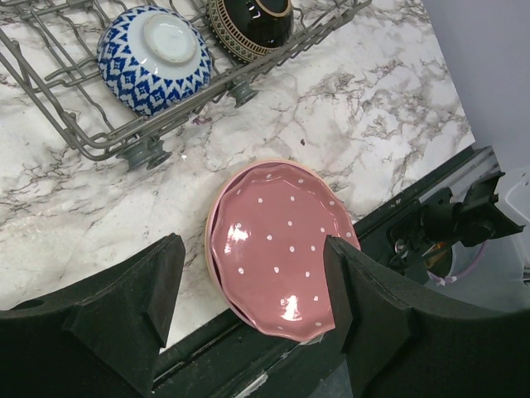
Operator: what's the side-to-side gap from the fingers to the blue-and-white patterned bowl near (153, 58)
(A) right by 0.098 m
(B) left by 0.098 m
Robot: B
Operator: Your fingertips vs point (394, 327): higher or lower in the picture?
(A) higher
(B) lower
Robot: A
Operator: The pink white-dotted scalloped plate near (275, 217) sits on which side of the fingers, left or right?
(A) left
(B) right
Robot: B
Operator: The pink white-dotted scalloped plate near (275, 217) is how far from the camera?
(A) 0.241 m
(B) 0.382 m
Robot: B
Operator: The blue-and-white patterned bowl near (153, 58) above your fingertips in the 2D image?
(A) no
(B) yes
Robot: B
